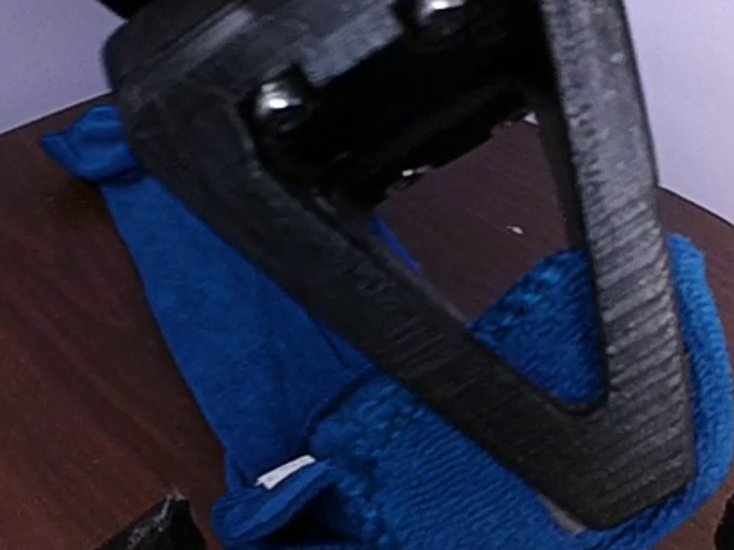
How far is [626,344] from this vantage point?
0.062 metres

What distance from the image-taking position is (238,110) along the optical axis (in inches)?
2.56

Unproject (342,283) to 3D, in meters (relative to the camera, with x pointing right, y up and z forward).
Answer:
(-0.003, -0.001, 0.067)

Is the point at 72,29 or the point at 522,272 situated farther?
the point at 72,29

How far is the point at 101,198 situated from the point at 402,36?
38.7cm

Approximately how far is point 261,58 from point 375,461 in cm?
5.0

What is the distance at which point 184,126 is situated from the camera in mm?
66

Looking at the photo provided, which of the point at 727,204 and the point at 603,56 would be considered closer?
the point at 603,56

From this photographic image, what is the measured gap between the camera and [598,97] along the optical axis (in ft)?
0.192

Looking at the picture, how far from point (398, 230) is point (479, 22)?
1.155ft

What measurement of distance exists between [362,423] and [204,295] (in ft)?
0.927

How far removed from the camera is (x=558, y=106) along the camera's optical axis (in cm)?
6.0

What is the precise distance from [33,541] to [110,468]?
5.2cm

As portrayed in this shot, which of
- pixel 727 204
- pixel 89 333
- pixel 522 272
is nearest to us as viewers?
pixel 89 333

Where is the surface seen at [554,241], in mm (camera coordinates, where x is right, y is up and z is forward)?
(138, 24, 434)

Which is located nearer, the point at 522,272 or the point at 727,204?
the point at 522,272

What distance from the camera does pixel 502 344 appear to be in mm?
70

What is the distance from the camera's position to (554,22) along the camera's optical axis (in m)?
0.058

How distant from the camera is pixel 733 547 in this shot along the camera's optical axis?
84 mm

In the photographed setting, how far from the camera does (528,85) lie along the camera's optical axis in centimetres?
8.4

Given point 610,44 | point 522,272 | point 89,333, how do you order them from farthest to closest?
point 522,272, point 89,333, point 610,44

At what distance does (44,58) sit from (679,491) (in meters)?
0.579

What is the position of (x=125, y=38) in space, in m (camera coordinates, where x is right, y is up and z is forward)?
(-0.031, 0.028, 0.068)
